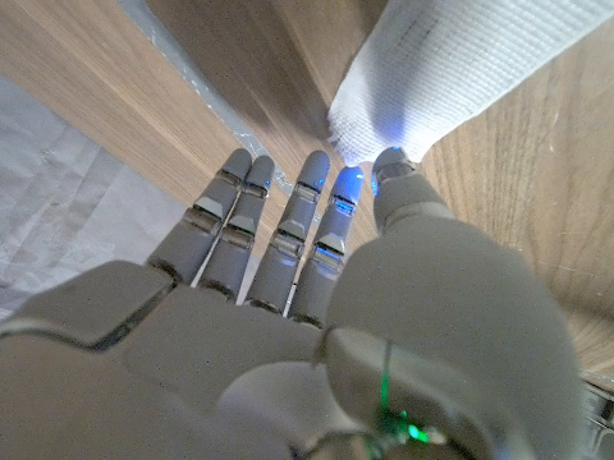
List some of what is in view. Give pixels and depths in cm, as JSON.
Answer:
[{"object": "bandage", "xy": [463, 63], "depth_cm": 10.6}]

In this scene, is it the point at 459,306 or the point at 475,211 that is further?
the point at 475,211

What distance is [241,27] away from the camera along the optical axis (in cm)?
12.5

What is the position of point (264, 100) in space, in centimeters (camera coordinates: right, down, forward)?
(-2.5, -6.8, 16.1)

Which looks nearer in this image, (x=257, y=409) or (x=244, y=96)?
(x=257, y=409)

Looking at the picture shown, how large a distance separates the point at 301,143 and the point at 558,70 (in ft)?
0.387

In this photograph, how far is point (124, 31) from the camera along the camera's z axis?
0.150m

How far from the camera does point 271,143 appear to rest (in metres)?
0.197

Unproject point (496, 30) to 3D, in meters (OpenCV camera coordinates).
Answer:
(0.056, -0.056, 0.095)

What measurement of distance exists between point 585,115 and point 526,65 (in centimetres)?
3.0

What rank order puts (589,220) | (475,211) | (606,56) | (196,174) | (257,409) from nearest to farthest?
(257,409)
(606,56)
(589,220)
(475,211)
(196,174)

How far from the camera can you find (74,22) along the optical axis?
15.7 centimetres

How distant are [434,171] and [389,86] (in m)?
0.058

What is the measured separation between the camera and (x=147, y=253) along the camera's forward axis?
39.6 centimetres

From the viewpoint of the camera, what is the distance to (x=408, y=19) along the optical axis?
10.1 centimetres

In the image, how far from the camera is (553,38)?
0.305 feet

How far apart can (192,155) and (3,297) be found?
25.0cm

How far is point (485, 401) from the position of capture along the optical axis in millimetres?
45
